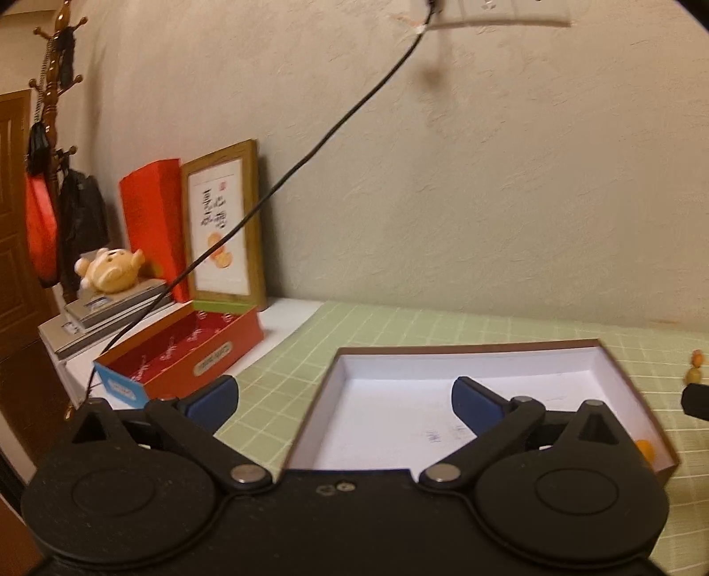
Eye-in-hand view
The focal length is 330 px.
[request] Please tell me the depth of point (x=489, y=42) as seen from the camera. (Unit: cm) Round it.
[reply] 35 centimetres
[request] Is it more than 90 centimetres from the camera to point (x=324, y=33)? (yes/no)
[reply] no
[request] Point (x=303, y=45) is how far from the camera? (Unit: cm) Round it.
[reply] 48 centimetres
